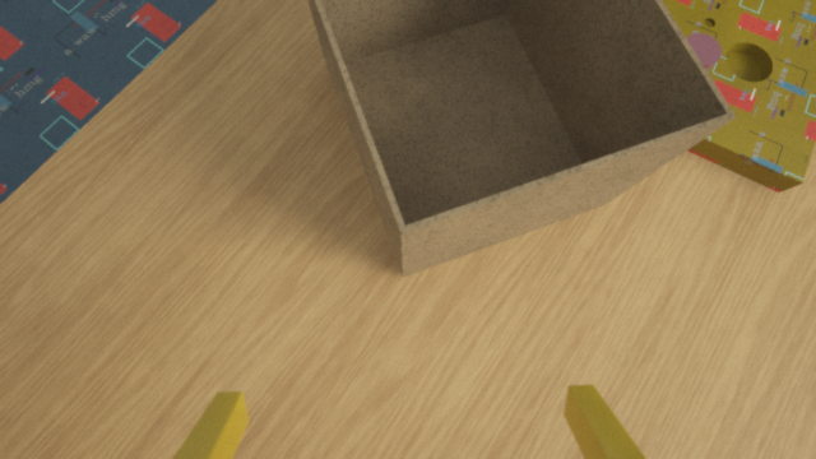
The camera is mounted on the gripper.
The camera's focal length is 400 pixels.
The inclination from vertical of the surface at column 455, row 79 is 90 degrees.
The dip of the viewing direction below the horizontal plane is 75 degrees.
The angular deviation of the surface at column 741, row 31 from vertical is 90 degrees.
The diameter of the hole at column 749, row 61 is 39 mm.
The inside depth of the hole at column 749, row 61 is 12 mm.
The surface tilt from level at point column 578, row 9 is 90 degrees.
